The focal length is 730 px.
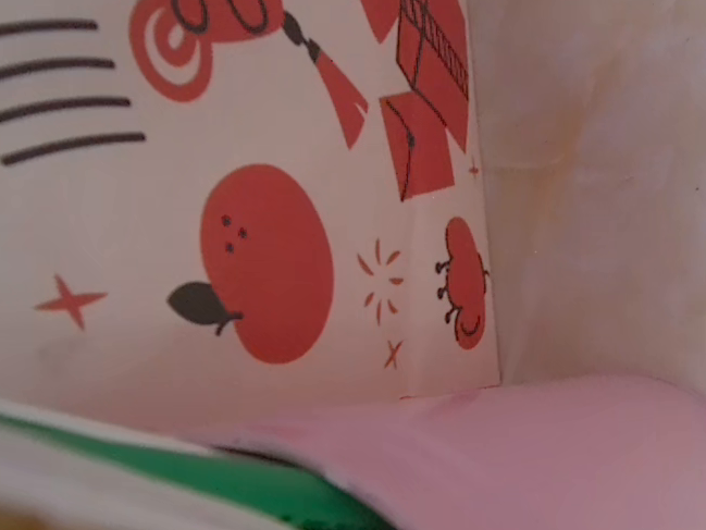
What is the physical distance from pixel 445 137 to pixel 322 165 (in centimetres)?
5.9

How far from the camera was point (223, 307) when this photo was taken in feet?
0.509

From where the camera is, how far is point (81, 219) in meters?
0.137

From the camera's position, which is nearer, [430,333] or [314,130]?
[314,130]

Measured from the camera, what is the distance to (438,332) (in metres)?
0.213

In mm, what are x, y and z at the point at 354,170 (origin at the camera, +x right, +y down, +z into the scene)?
(2, -20, 188)

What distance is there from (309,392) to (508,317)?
0.101 meters

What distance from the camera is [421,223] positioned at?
0.211 meters

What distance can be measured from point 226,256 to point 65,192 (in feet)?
0.097

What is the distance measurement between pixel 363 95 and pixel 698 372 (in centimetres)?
12.0

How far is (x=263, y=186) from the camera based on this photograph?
0.543 ft

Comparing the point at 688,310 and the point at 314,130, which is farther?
the point at 688,310

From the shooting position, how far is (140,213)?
0.145 m

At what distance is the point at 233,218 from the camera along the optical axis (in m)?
0.159

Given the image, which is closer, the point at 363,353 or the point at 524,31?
the point at 363,353

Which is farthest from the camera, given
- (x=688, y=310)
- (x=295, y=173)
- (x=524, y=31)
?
(x=524, y=31)

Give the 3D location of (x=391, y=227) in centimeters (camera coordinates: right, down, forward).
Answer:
(1.1, -0.8, 19.8)

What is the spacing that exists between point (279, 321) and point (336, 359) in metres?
0.019

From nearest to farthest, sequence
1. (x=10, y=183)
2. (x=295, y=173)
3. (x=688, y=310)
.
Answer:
1. (x=10, y=183)
2. (x=295, y=173)
3. (x=688, y=310)

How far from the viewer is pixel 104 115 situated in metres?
0.142

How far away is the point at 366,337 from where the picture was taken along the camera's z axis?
18.7 centimetres

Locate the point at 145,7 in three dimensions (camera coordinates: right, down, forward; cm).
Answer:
(-3.2, -3.9, 15.0)
